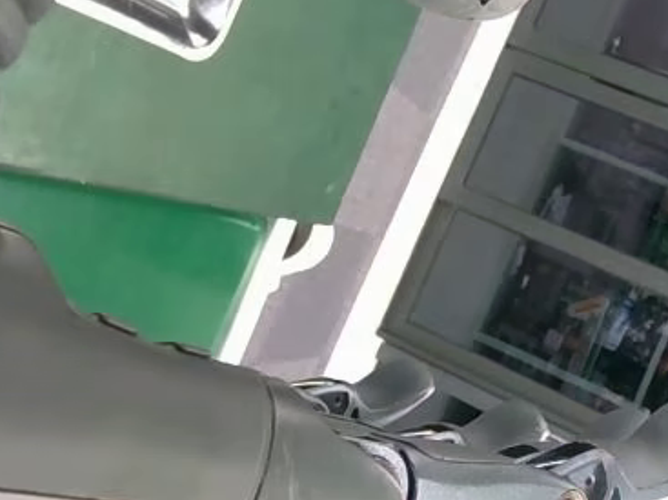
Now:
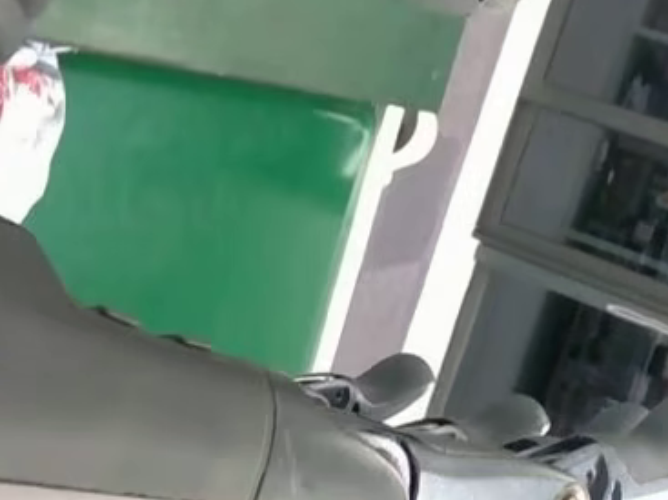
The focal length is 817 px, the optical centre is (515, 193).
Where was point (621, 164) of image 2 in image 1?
[536, 270]
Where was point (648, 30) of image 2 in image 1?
[572, 141]
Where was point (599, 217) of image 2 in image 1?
[510, 321]
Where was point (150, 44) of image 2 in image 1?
[10, 151]
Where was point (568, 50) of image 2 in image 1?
[491, 155]
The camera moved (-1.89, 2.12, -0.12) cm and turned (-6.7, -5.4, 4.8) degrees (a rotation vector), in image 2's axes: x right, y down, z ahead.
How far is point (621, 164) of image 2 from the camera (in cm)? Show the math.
In image 1: (536, 270)
Lens distortion: small
Corrected for the turn = (536, 270) rotated by (6.7, 5.4, -4.8) degrees = (616, 169)
Disparity in x = 616 - 621 = -5 px, too small to triangulate
Estimated depth: about 238.7 cm
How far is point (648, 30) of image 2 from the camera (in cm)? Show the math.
In image 1: (572, 141)
Lens distortion: small
Corrected for the turn = (572, 141) rotated by (6.7, 5.4, -4.8) degrees = (643, 35)
Disparity in x = 643 - 648 = -5 px, too small to triangulate
Estimated depth: about 236.7 cm
